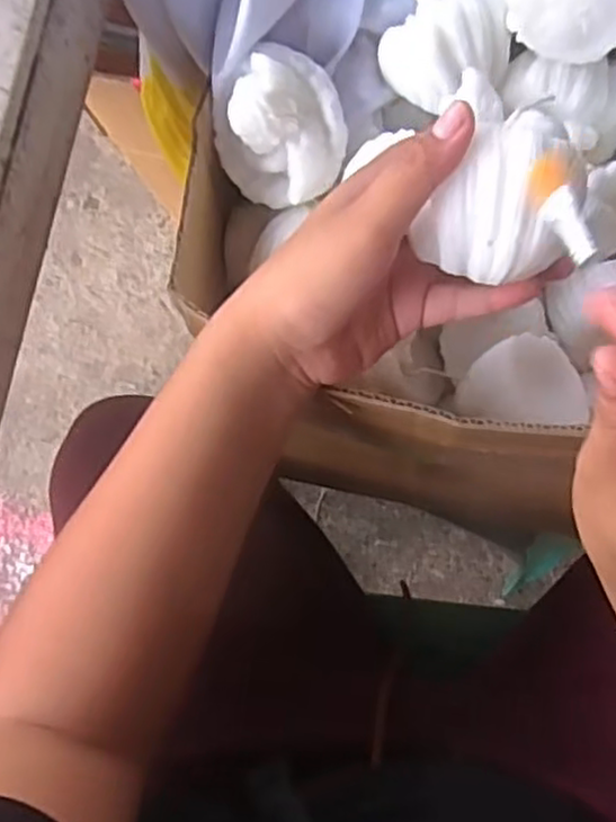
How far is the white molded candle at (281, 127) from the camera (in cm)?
38.7
